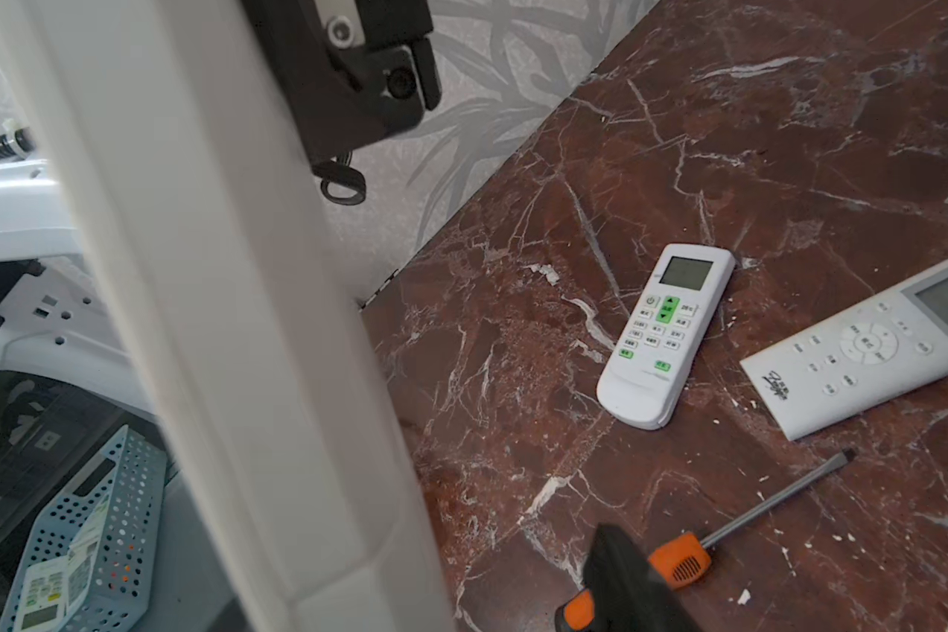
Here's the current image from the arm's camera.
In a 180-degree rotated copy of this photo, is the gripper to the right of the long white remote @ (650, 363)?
yes

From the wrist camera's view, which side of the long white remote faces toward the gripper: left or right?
left

